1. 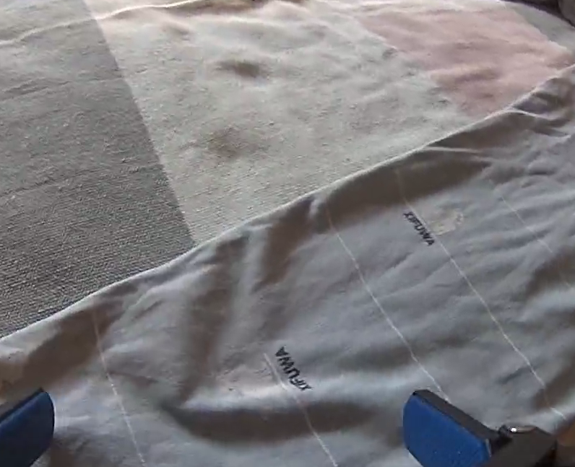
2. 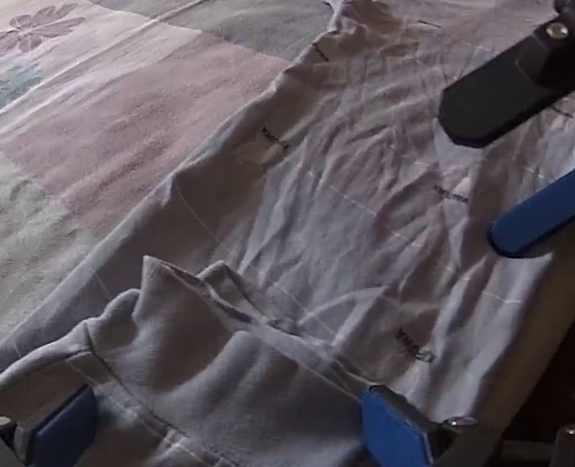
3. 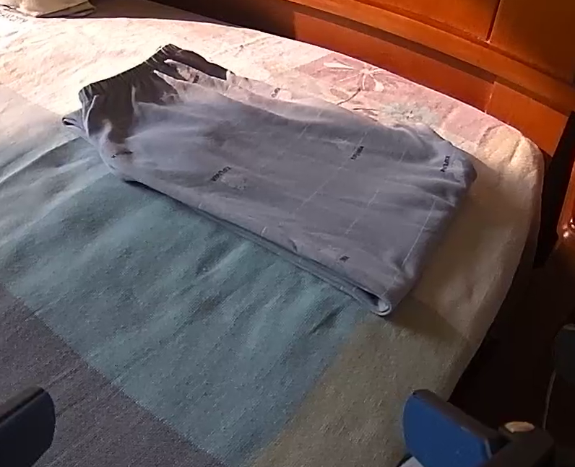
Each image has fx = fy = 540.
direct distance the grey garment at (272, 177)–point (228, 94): 12.8 centimetres
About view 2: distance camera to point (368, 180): 23.9 centimetres
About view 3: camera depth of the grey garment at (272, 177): 42.5 centimetres
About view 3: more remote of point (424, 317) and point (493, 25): point (493, 25)
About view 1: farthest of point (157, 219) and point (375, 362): point (157, 219)
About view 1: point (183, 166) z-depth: 23.0 centimetres
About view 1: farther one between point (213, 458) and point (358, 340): point (358, 340)
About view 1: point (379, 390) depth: 17.1 centimetres
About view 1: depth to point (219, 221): 21.3 centimetres
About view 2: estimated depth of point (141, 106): 29.9 centimetres
